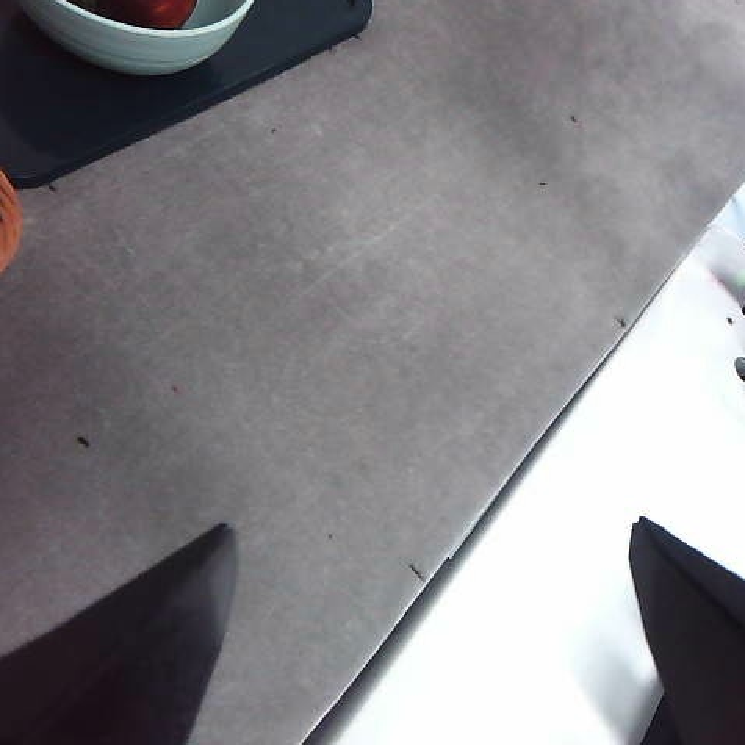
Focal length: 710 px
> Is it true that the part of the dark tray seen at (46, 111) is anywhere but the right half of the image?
yes
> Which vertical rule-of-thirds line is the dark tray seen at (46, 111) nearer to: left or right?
left
